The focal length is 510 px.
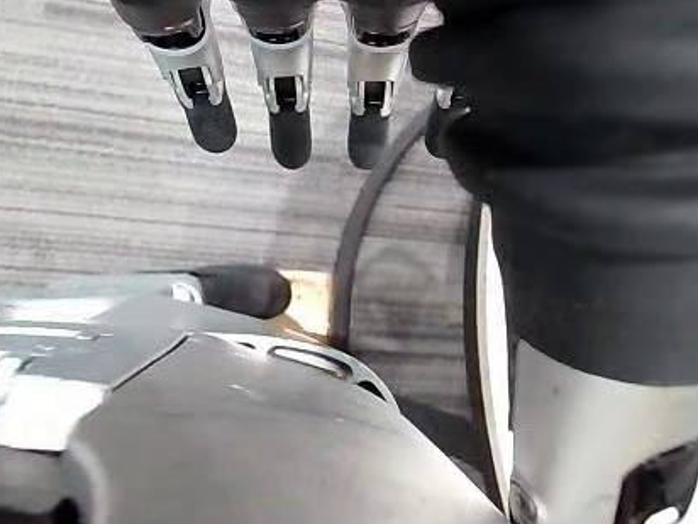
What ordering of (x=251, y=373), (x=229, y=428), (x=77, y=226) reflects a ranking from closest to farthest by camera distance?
(x=229, y=428)
(x=251, y=373)
(x=77, y=226)

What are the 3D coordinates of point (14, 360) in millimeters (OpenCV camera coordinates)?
(-76, 23, 116)

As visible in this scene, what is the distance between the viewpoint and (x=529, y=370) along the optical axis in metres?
0.074

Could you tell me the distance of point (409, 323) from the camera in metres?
0.610

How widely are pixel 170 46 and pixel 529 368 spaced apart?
120 millimetres

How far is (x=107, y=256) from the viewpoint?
22.15 inches

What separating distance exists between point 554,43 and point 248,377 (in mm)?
104

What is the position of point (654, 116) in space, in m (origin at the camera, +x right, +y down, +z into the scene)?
(0.028, -0.013, 0.049)

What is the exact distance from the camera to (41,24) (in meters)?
0.576

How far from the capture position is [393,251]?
61.6 centimetres

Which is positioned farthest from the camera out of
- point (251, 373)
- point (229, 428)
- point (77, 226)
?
point (77, 226)

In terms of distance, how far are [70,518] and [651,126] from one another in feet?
0.266

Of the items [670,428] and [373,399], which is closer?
[670,428]

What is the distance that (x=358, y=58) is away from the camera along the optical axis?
169mm

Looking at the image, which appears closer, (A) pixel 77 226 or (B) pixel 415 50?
(B) pixel 415 50

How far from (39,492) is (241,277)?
509 mm

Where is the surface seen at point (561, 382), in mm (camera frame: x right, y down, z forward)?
(29, 17, 70)

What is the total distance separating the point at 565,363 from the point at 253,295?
1.700 feet

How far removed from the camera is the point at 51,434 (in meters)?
0.084

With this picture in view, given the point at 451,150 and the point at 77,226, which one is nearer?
the point at 451,150

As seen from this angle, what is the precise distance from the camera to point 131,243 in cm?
56.8

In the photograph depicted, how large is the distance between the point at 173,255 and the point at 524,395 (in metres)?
0.546

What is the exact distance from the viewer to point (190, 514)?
6.8 cm
